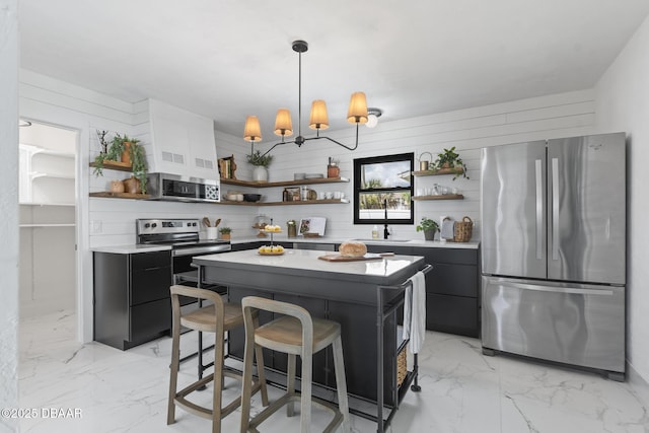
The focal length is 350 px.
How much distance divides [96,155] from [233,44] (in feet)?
6.90

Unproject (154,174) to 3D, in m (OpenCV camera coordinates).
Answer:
(-1.85, -0.45, 3.83)

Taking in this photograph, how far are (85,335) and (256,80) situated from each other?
307 centimetres

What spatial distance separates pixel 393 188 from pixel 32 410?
4129mm

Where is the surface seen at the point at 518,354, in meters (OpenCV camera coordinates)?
(1.69, 1.20, 3.07)

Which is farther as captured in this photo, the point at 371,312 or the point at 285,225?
the point at 285,225

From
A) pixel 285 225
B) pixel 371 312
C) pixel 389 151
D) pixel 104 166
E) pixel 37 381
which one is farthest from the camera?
pixel 285 225

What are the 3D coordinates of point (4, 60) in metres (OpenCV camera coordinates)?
(-0.36, -0.17, 0.39)

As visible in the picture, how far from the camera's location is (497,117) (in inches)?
161

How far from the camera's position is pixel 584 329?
9.34 ft

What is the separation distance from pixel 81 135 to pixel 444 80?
12.1ft

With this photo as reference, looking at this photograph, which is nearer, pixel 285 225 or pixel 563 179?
pixel 563 179

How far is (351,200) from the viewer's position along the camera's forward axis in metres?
5.06

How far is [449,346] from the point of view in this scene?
3.45 meters

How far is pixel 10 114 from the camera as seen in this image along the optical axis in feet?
1.34

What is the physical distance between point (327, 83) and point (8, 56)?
3292mm

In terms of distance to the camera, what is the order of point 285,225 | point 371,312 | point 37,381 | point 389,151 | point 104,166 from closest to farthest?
point 371,312 → point 37,381 → point 104,166 → point 389,151 → point 285,225

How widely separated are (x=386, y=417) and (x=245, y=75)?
9.87 ft

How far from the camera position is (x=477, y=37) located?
2.62m

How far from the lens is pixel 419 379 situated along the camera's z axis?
2.74 metres

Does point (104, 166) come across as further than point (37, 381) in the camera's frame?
Yes

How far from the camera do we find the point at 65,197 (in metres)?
4.54

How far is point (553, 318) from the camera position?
2953 millimetres
